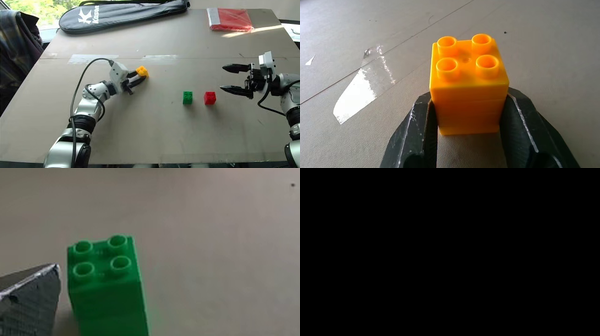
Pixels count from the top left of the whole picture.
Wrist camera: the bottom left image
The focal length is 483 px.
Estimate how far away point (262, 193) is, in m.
0.308
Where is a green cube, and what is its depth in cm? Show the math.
Position in the image: (107, 289)
Edges: (70, 298), (141, 286)
Size in the image = √((141 - 70)² + (298 - 286)²) = 72 px
Physical size ≈ 3.0 cm
Depth = focal length × physical size / size in the image = 483 × 3.0 / 72 = 20.1 cm
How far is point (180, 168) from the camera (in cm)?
33.8
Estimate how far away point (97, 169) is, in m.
0.344
